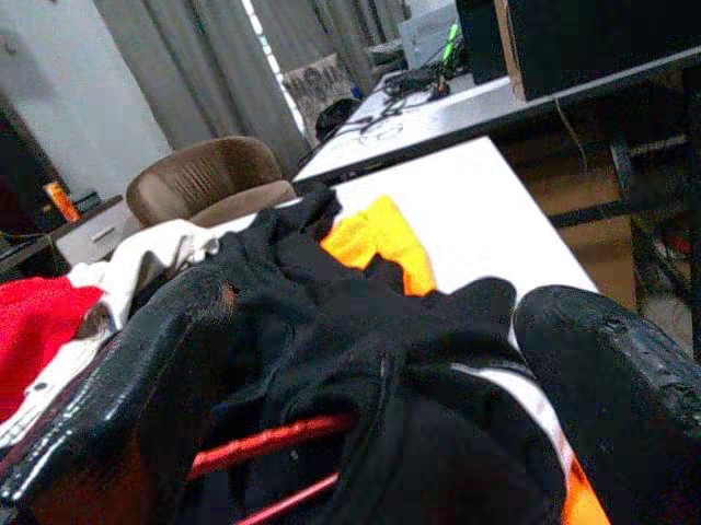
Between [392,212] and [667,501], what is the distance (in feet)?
1.318

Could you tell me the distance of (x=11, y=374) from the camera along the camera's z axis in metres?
0.337

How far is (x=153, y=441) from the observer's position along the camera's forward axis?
2.52 inches

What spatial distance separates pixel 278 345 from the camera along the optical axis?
0.699 ft

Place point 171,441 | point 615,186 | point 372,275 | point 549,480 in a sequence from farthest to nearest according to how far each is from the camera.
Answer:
1. point 615,186
2. point 372,275
3. point 549,480
4. point 171,441

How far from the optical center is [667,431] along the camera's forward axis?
0.061 metres

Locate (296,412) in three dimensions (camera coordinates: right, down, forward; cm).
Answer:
(-1.8, 5.3, 15.0)

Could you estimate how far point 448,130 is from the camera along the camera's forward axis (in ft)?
2.447

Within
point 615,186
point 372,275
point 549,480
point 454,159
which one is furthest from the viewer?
point 615,186

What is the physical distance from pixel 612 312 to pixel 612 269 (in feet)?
3.080

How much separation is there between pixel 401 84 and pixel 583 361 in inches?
50.19

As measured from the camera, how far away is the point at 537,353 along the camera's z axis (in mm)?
95

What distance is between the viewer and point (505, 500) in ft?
0.442

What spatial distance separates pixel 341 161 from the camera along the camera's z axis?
826 millimetres

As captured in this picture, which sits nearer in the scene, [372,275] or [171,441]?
[171,441]

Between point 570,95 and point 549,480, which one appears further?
point 570,95

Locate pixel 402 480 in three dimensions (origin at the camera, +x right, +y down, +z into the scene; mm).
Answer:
(14, 61, 119)

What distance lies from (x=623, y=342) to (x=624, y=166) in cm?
87.6

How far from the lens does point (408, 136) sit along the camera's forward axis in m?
0.808

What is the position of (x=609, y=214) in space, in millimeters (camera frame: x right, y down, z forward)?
(472, -77, 798)

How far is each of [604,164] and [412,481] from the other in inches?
33.98

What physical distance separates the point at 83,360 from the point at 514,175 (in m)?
0.426
